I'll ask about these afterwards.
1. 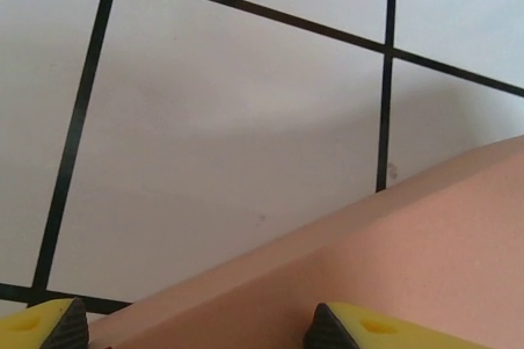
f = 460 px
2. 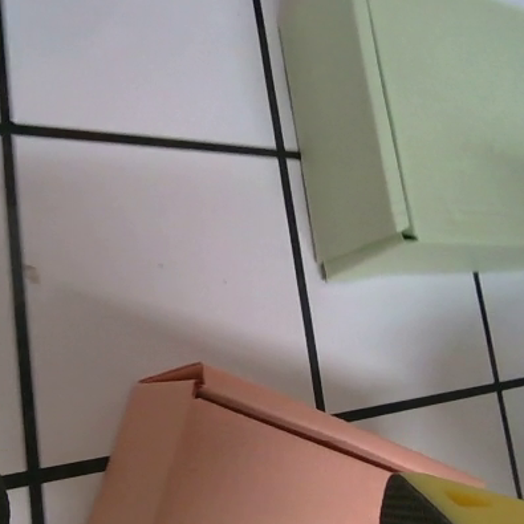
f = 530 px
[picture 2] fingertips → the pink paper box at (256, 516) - 3.7 centimeters
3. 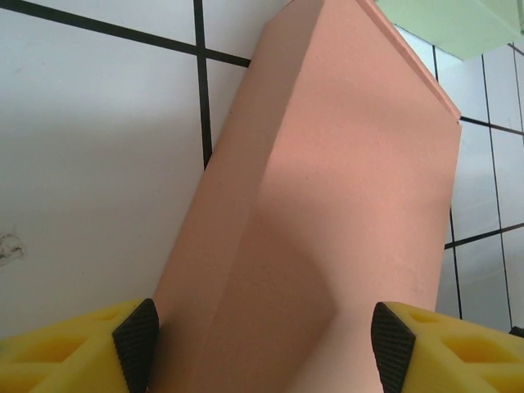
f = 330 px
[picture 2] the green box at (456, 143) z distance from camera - 18.0 centimeters
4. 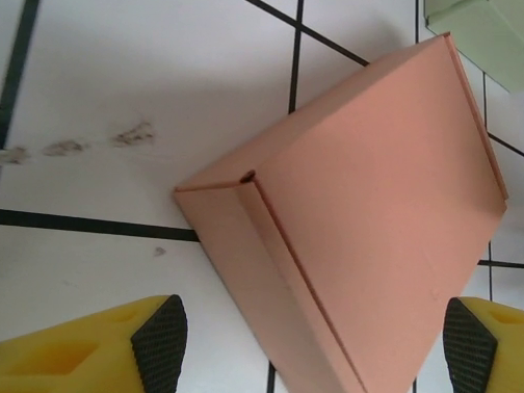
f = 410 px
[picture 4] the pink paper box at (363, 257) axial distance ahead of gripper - 4.4 centimeters
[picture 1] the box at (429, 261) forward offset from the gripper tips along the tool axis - 2.4 centimeters
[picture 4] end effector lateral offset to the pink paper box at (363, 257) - right: 1.7 centimeters
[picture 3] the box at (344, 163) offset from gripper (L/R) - right: 2.7 centimeters
